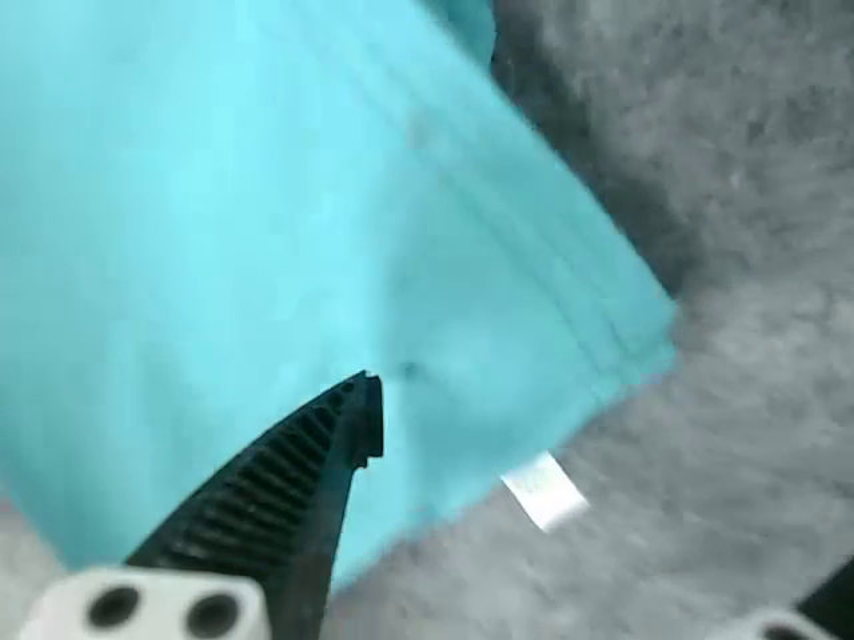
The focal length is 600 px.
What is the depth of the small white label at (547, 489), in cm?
16.4
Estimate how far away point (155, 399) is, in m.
0.164
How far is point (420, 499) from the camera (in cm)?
15.6
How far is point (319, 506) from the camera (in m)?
0.096
